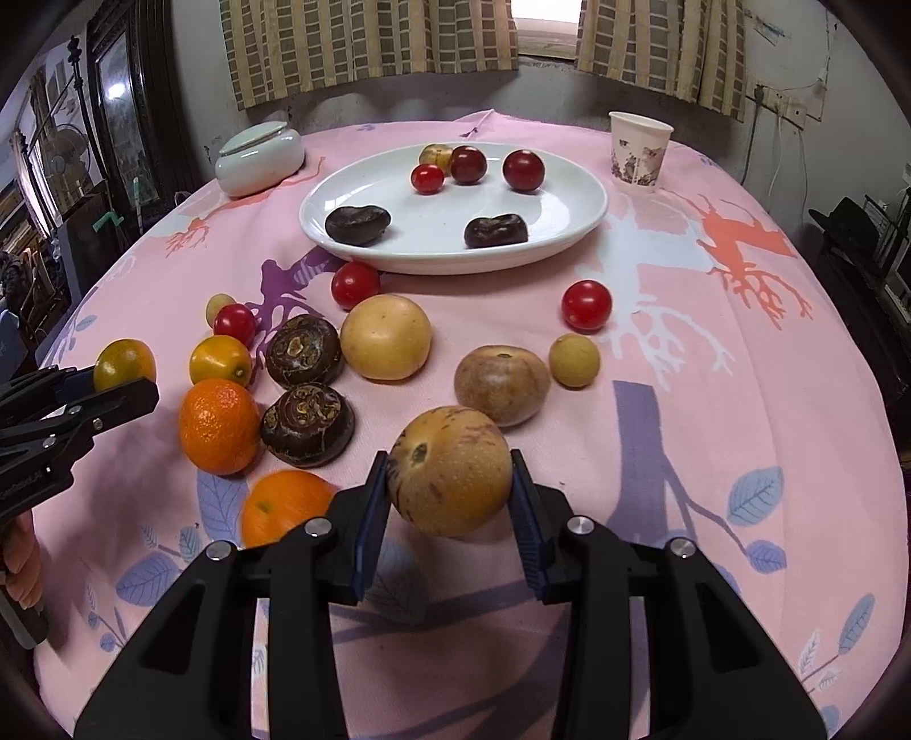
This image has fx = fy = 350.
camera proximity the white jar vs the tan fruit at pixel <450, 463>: The tan fruit
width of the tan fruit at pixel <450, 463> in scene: 3.8 centimetres
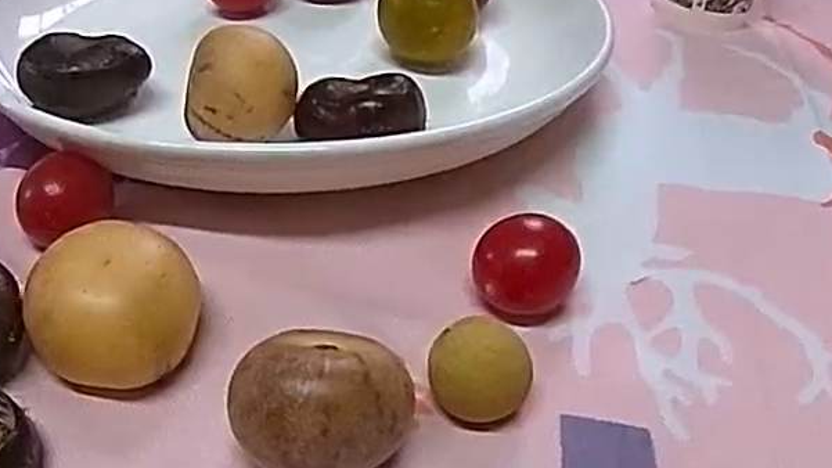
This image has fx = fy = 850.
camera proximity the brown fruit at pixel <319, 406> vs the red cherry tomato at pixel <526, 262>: The brown fruit
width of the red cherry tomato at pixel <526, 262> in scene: 3.0 centimetres
